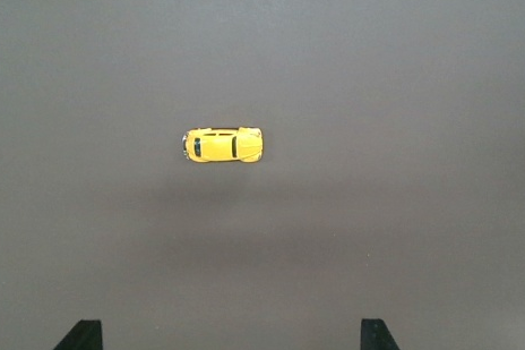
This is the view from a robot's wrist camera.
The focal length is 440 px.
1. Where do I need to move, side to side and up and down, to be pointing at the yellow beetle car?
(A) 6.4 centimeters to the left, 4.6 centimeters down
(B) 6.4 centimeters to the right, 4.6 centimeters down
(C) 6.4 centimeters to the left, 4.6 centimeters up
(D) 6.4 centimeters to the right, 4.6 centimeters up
(C) 6.4 centimeters to the left, 4.6 centimeters up
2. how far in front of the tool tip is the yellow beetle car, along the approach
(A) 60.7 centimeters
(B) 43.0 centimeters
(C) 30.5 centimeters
(B) 43.0 centimeters
